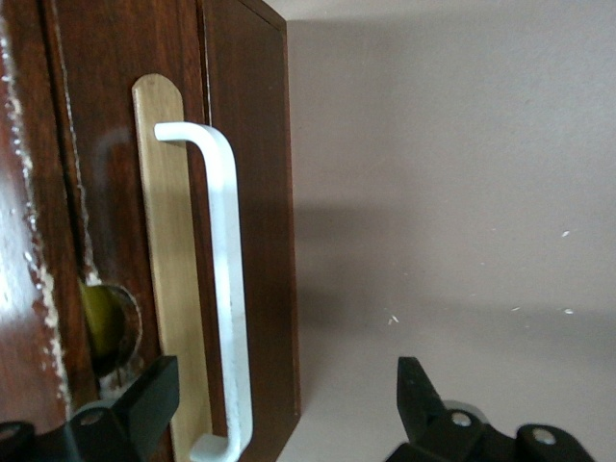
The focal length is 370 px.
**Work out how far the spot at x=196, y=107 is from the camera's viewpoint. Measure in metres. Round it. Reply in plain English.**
Depth: 0.19m.

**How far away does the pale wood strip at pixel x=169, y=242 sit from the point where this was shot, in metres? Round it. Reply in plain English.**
It's 0.17m away.

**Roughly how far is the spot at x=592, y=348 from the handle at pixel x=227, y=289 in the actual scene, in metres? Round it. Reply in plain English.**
That's roughly 0.25m.

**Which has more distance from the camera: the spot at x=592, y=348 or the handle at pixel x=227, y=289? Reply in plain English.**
The spot at x=592, y=348 lies farther out.

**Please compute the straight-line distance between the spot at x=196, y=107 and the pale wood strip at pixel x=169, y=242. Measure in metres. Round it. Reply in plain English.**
About 0.07m.

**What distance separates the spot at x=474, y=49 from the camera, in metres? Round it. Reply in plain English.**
Roughly 0.25m.

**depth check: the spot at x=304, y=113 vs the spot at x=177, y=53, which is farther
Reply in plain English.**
The spot at x=304, y=113 lies farther out.

